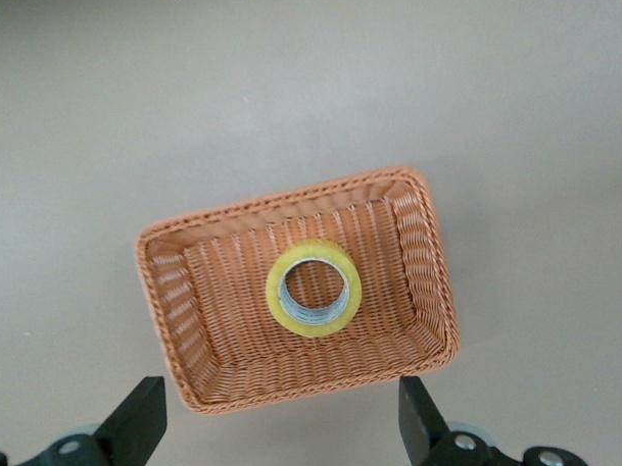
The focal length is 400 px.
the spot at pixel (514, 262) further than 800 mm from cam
Nope

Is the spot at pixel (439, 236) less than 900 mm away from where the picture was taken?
Yep

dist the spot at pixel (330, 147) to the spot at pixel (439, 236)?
170 mm

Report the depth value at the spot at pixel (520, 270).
507 mm

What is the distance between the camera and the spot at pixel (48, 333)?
534 mm

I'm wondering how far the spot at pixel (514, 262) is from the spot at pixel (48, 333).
628 mm

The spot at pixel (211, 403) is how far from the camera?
478 mm

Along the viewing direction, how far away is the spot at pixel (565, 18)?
466 mm

